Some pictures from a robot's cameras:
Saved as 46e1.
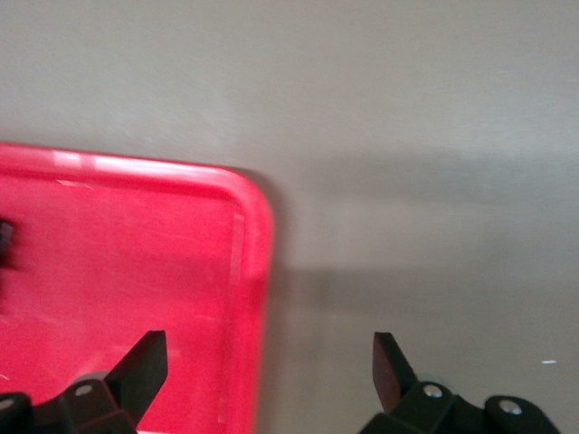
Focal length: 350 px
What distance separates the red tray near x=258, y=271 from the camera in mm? 227mm.
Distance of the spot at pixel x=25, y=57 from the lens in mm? 235mm.
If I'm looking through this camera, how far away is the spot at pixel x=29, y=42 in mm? 233mm.
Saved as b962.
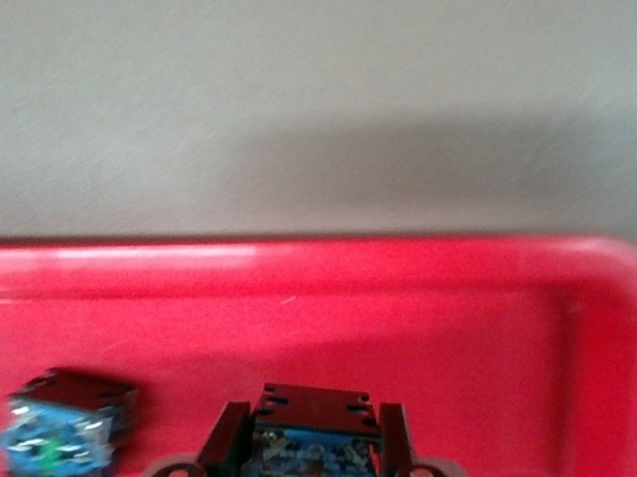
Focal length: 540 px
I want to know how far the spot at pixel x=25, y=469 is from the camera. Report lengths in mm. 181mm.
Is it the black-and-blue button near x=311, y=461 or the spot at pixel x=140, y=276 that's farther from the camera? The spot at pixel x=140, y=276.
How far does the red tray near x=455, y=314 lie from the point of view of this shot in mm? 201mm.
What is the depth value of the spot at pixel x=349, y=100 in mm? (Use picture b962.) 193mm.
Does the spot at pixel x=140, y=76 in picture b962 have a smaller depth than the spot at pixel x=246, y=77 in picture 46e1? Yes.
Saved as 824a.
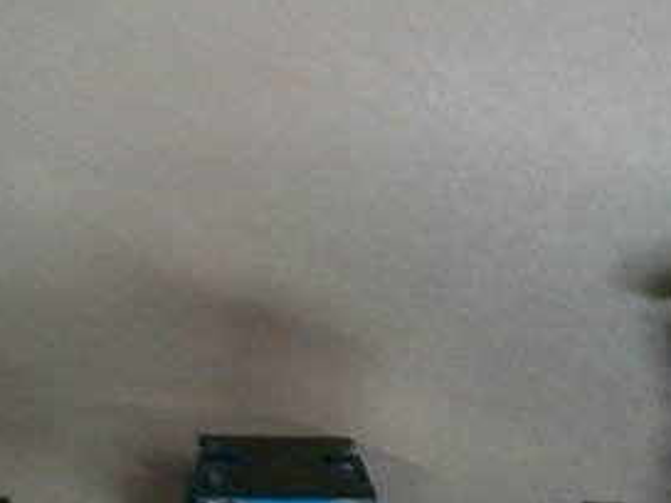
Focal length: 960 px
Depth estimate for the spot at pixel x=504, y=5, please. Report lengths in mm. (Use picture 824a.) 187mm.
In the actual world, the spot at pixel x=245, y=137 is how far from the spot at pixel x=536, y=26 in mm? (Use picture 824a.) 62mm.
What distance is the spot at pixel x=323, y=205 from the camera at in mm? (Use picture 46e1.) 248mm.
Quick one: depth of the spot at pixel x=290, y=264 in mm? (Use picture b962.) 172mm.
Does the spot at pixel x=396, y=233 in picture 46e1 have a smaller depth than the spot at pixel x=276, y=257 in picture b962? No.
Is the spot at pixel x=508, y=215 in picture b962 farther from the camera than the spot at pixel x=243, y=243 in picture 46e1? No.
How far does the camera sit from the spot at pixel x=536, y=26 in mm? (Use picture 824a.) 189mm.
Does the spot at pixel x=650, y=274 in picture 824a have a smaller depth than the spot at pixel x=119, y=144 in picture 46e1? Yes.
